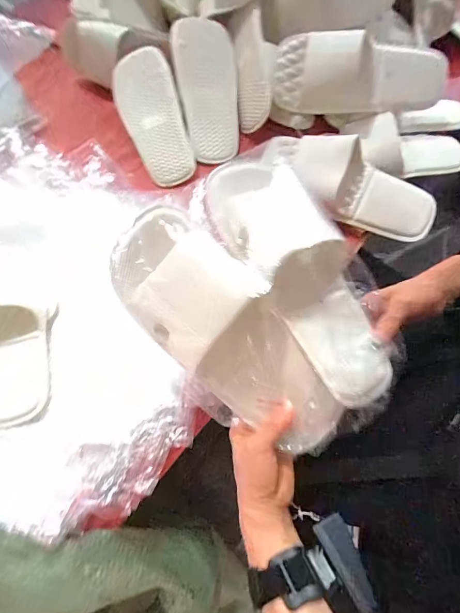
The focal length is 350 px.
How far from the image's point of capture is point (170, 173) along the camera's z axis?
0.55 meters

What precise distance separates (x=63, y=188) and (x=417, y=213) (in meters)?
0.52

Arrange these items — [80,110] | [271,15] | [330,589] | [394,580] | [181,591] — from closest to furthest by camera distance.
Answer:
[330,589], [394,580], [181,591], [271,15], [80,110]

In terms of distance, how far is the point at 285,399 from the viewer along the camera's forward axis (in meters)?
0.35

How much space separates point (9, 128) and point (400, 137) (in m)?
0.63

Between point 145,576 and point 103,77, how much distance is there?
72.9 centimetres

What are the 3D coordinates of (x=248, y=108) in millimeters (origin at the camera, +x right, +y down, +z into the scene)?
(31, -332, 581)

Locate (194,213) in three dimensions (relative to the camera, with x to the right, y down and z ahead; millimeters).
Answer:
(-36, -93, 344)

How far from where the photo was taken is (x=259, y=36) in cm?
53.3

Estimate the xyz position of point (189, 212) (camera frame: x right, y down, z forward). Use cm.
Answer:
(-4.0, -9.3, 34.3)

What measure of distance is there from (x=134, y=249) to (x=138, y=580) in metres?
0.34

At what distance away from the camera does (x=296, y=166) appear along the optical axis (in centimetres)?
52.6

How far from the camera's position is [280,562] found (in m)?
0.28

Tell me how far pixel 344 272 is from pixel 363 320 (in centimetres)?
6.0

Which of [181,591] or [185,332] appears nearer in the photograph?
[185,332]

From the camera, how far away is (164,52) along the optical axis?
556 mm

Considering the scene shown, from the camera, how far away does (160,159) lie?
0.55 metres

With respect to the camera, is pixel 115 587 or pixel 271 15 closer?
pixel 115 587

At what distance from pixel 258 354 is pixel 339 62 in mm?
523

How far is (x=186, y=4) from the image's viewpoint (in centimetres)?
59.1

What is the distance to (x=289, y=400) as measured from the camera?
0.35m

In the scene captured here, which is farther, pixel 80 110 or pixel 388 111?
pixel 80 110

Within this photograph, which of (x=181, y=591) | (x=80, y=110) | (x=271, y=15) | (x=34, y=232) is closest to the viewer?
(x=181, y=591)
